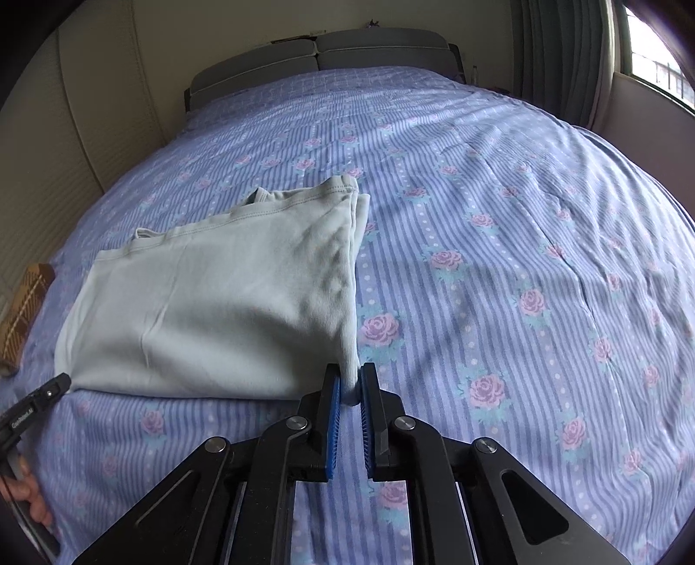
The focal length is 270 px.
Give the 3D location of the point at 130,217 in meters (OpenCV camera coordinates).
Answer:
(-0.327, -0.121, 0.282)

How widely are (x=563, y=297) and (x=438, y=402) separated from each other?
0.395 ft

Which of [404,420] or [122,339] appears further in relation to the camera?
[122,339]

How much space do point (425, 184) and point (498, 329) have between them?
157 mm

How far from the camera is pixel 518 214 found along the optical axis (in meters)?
0.197

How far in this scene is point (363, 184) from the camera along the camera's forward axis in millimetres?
234

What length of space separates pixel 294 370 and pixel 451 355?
8.4 centimetres

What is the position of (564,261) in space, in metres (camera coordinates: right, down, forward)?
(0.168, -0.030, 0.161)

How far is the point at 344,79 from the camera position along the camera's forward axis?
37.10 inches

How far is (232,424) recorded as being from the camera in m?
0.125

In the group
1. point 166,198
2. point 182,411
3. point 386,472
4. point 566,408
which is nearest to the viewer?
point 386,472

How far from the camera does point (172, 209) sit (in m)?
0.273

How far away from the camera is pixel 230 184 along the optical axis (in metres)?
0.278

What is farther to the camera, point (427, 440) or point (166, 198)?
point (166, 198)

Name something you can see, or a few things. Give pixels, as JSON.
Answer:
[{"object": "window", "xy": [652, 65]}]

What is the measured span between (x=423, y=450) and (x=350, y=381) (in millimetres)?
55

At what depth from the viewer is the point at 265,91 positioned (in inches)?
38.45

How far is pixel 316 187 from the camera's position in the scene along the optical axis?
21.9 cm
